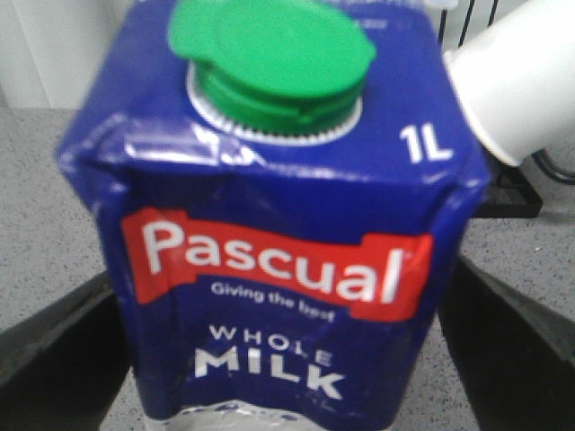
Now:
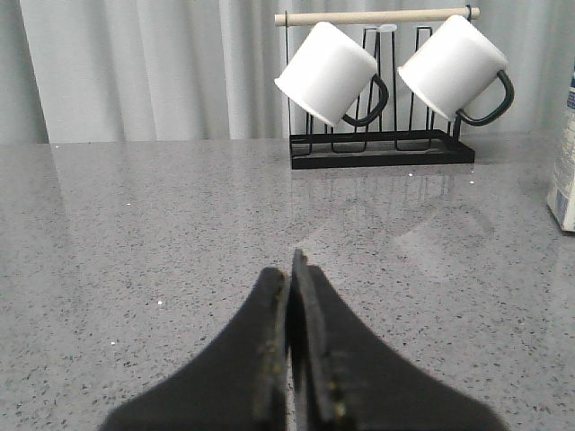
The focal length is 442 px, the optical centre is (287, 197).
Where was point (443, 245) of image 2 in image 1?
out of view
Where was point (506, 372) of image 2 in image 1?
out of view
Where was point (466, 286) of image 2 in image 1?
out of view
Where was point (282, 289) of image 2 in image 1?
on the gripper
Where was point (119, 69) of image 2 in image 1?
out of view
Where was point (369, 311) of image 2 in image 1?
out of view
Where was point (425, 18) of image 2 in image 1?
out of view
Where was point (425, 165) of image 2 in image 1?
hidden
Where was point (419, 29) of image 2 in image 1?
out of view
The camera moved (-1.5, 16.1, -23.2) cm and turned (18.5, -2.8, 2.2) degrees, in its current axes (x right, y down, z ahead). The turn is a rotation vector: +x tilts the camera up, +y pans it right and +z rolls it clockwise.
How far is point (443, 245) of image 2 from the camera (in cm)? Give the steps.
Match in image 1: out of view, so can't triangulate
Depth ≈ 35.1 cm
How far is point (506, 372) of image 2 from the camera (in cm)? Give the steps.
Match in image 1: out of view, so can't triangulate
Depth ≈ 22.4 cm
